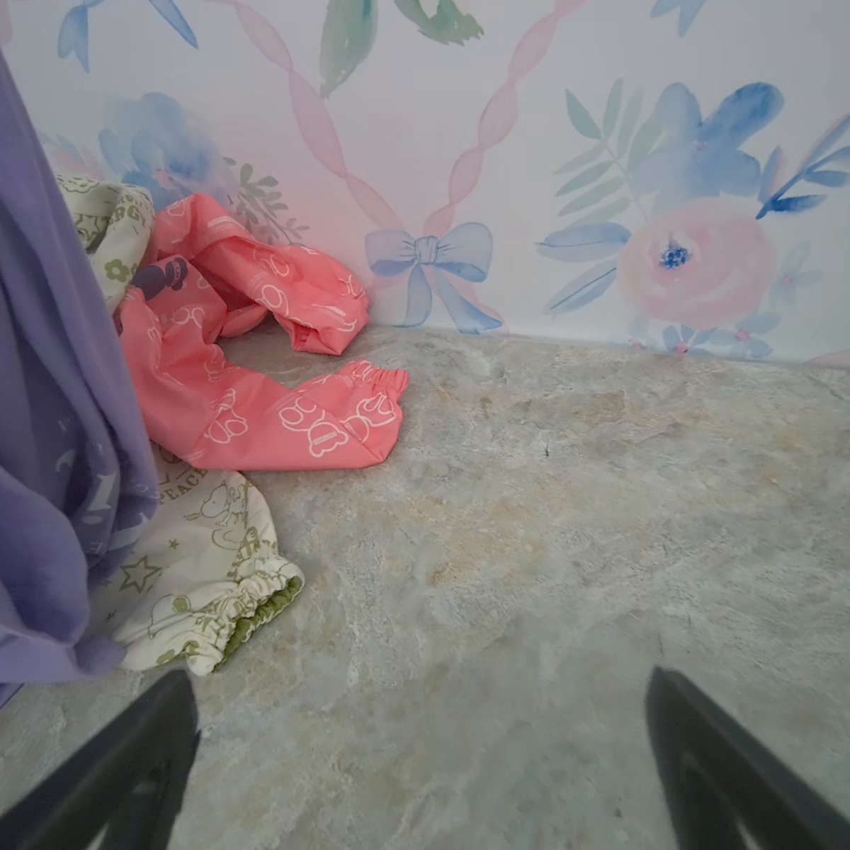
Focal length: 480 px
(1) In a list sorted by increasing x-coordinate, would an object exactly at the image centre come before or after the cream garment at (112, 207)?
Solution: After.
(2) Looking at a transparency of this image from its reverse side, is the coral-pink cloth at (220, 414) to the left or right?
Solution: Right.
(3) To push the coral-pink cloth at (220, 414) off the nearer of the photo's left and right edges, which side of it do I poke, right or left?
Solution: Right.
